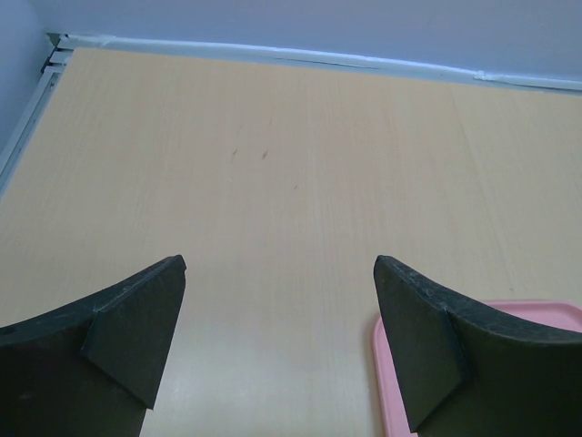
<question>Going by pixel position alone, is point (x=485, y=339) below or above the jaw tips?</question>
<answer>Below</answer>
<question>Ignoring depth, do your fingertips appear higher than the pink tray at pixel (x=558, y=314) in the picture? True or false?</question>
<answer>True</answer>
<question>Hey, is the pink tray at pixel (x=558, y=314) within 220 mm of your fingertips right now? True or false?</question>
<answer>False</answer>
